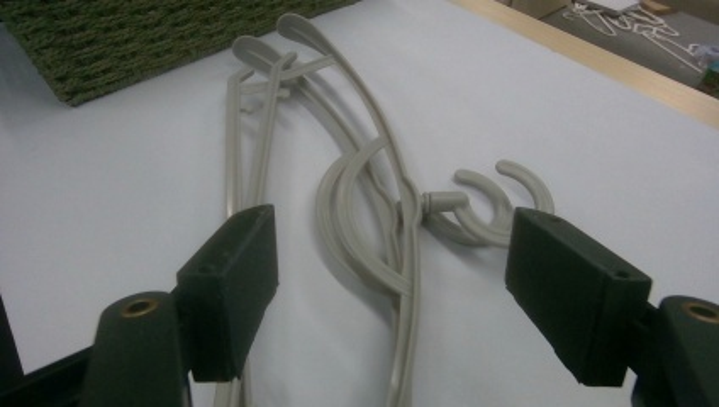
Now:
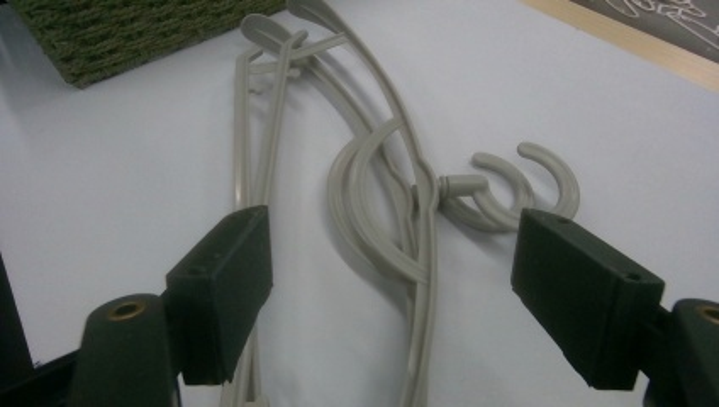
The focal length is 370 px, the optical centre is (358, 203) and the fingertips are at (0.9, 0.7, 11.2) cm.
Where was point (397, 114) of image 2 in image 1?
[383, 133]
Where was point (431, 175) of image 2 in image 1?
[415, 191]
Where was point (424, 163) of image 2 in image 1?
[408, 180]
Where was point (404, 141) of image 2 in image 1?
[389, 159]
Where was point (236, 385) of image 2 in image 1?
[228, 399]
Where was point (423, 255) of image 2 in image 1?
[407, 268]
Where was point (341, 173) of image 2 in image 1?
[329, 190]
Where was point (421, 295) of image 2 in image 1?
[405, 307]
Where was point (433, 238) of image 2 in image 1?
[416, 252]
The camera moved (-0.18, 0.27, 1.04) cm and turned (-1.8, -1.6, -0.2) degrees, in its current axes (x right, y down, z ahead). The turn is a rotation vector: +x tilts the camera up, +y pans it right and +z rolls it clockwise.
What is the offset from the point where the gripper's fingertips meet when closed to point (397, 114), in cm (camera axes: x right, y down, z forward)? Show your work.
Same point in image 1: (383, 133)
Lens distortion: small
With the camera's turn undone = (383, 133) rotated by (1.8, 1.6, 0.2) degrees = (394, 121)
Shift in y = 121 − 114 = 7 px, too small to triangulate
Depth ≈ 28.4 cm
Right of the camera = (x − centre x) × depth / focal length = (397 − 358) × 28.4 / 370 = 3.0 cm
Down from the camera = (y − centre y) × depth / focal length = (114 − 203) × 28.4 / 370 = -6.8 cm
Offset = (right, down, depth) − fingertips = (3.0, -6.8, 28.4) − (0.9, 0.7, 11.2) = (2.1, -7.5, 17.2) cm
Would closing now pinch that exact spot? no
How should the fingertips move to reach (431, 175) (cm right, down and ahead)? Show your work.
Same point in image 1: (415, 191)
Lens distortion: small
With the camera's turn undone = (415, 191) rotated by (1.8, 1.6, 0.2) degrees = (426, 179)
Shift in x = 426 − 431 = -5 px, too small to triangulate
Depth ≈ 23.8 cm
Right of the camera = (x − centre x) × depth / focal length = (431 − 358) × 23.8 / 370 = 4.7 cm
Down from the camera = (y − centre y) × depth / focal length = (175 − 203) × 23.8 / 370 = -1.8 cm
Offset = (right, down, depth) − fingertips = (4.7, -1.8, 23.8) − (0.9, 0.7, 11.2) = (3.8, -2.5, 12.6) cm
Would closing now pinch that exact spot? no
